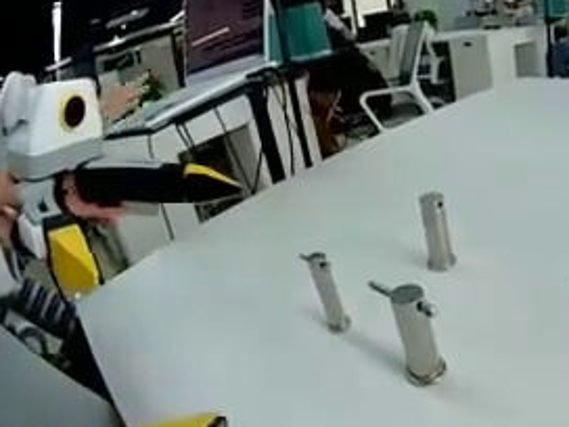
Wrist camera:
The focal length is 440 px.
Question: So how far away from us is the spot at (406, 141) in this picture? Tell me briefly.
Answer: 74.2 cm from the camera.

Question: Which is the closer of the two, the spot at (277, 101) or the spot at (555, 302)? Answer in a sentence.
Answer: The spot at (555, 302) is closest.

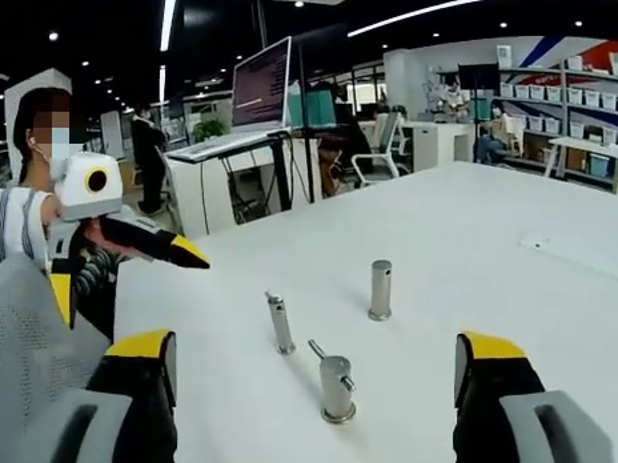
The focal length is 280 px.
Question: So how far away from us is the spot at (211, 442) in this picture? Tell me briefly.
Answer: 16.6 cm from the camera.

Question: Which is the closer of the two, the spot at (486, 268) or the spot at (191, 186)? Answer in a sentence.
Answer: The spot at (486, 268) is closest.

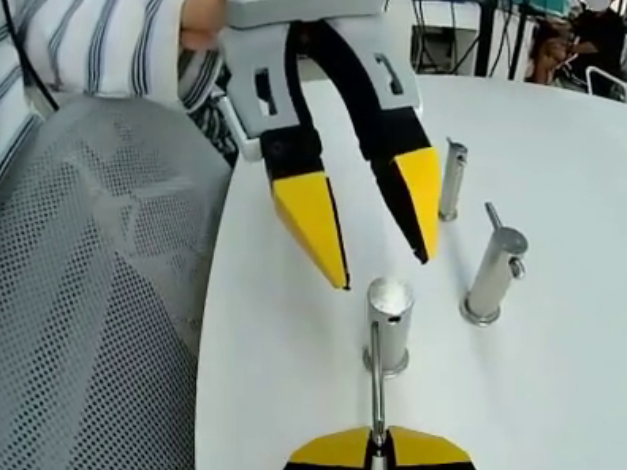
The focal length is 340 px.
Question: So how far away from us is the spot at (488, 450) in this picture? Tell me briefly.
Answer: 12.8 cm from the camera.

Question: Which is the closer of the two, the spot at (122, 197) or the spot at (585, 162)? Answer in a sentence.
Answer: The spot at (122, 197) is closest.

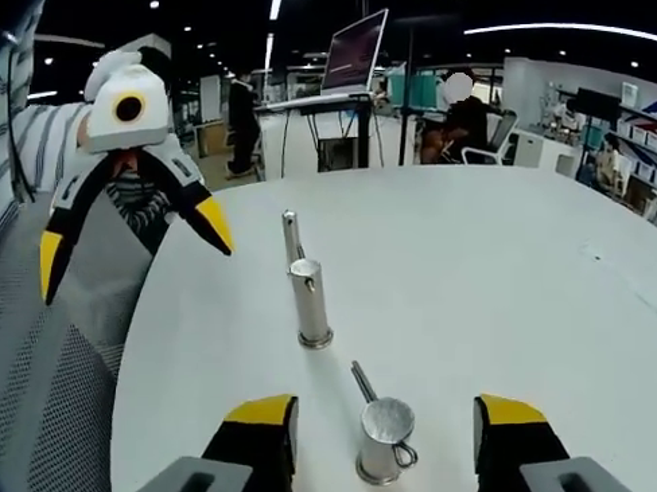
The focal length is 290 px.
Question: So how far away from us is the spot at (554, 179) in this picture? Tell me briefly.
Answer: 71.3 cm from the camera.

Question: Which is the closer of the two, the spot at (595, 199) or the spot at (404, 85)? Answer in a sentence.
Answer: The spot at (595, 199) is closest.

